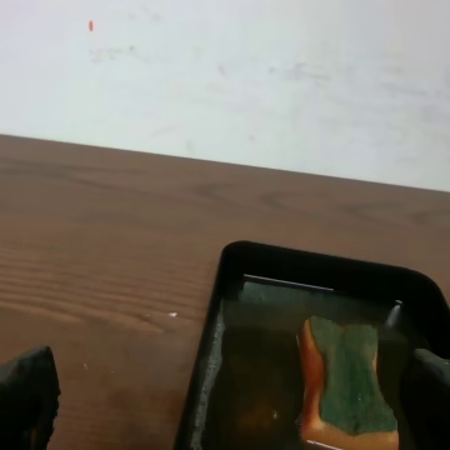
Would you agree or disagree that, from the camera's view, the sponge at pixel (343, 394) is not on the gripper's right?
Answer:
disagree
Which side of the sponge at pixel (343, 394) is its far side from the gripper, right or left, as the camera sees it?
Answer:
right
